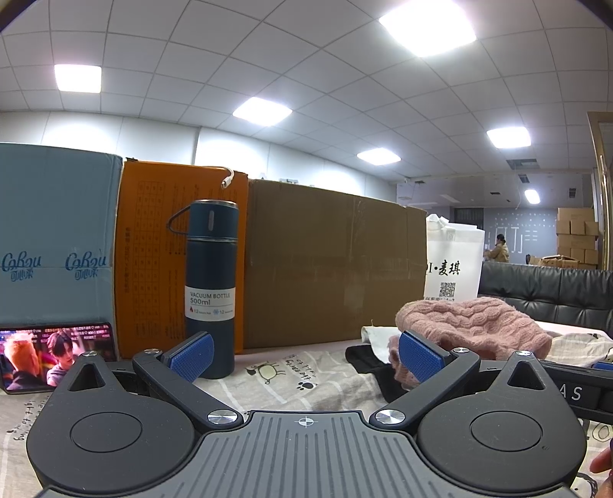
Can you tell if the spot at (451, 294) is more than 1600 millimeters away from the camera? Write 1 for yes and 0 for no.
0

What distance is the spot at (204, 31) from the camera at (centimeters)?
The depth is 166.6 centimeters.

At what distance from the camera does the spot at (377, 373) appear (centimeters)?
The camera is 32.7 centimeters from the spot at (377, 373).

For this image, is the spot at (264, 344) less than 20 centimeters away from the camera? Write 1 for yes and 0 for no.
0

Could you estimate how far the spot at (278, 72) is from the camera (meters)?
It's about 2.401 meters away.

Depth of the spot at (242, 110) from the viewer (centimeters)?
I'd estimate 326.5 centimeters.

